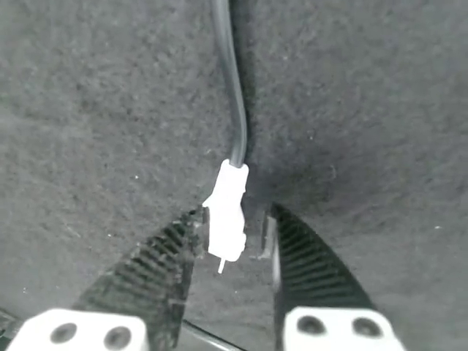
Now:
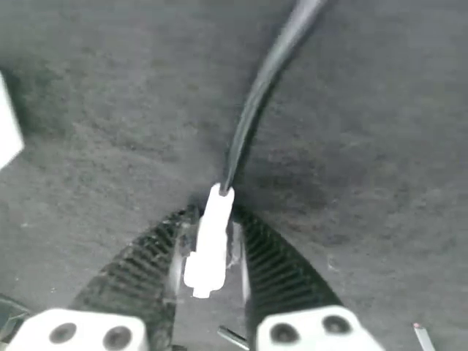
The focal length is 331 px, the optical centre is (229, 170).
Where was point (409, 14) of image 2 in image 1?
out of view
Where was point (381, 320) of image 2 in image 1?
hidden
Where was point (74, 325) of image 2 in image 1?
on the gripper
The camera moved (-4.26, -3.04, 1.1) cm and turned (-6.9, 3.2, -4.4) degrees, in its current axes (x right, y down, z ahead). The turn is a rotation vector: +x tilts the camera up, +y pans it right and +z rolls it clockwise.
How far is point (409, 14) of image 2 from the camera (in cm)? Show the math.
Match in image 1: out of view, so can't triangulate
Estimated depth ≈ 6.3 cm
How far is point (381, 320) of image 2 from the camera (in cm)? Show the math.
Match in image 1: hidden, so can't triangulate
Estimated depth ≈ 16.3 cm
